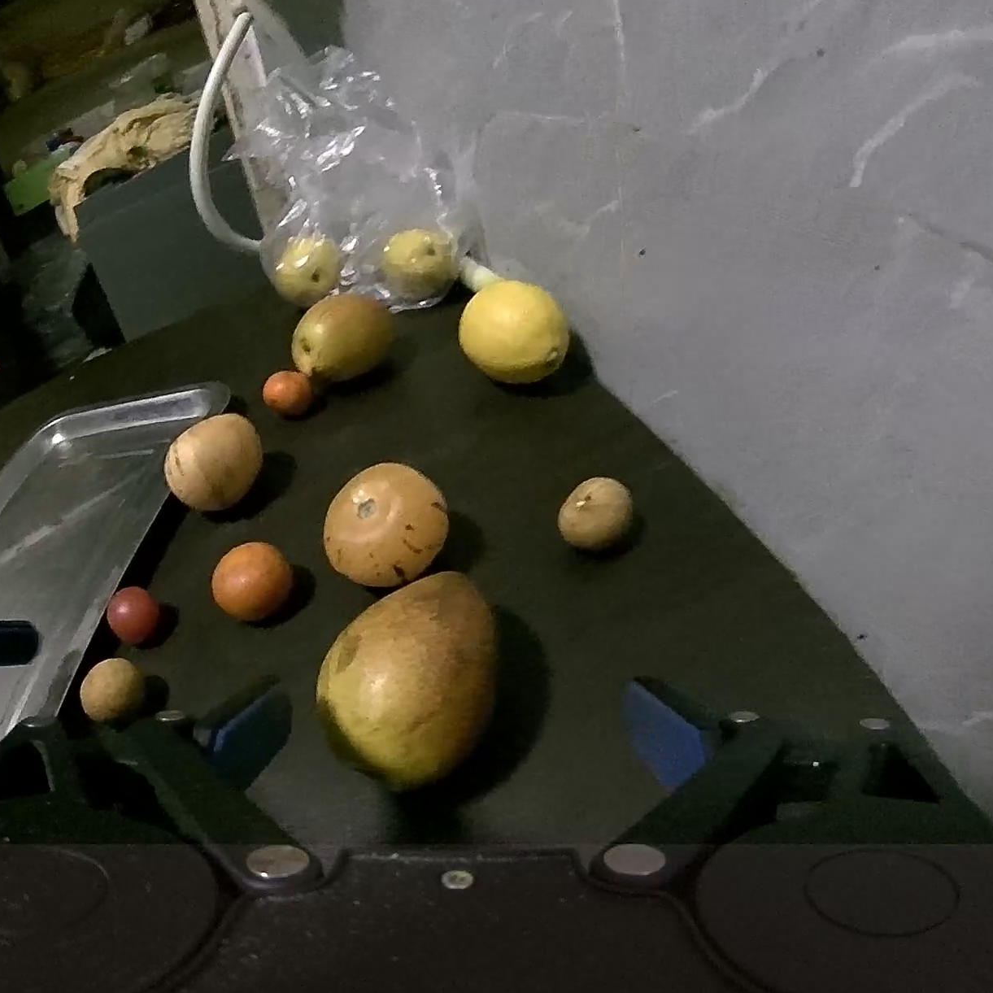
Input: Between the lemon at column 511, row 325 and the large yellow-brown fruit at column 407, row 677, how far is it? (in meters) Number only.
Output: 0.202
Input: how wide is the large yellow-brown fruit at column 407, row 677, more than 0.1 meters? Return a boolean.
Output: False
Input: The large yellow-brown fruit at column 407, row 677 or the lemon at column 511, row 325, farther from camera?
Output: lemon
